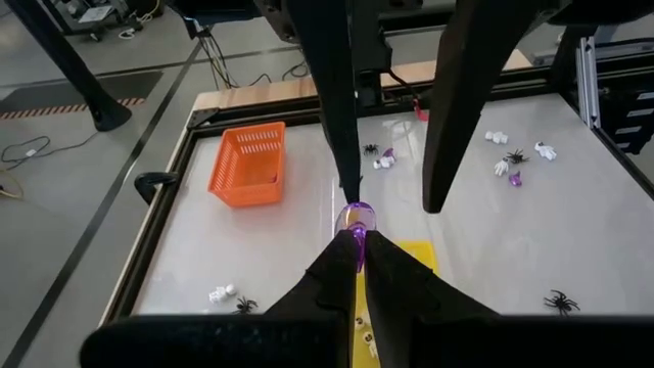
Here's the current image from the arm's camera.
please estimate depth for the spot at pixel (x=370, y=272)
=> 89 millimeters or so.
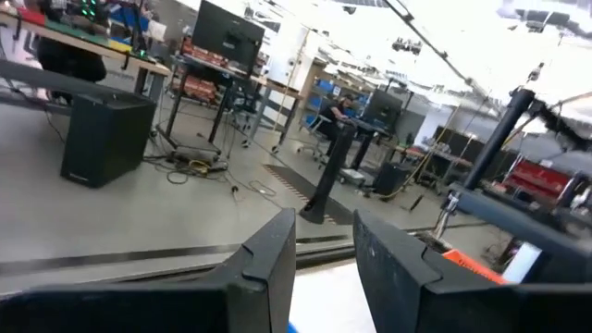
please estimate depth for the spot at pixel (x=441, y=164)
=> 4903 millimeters or so.
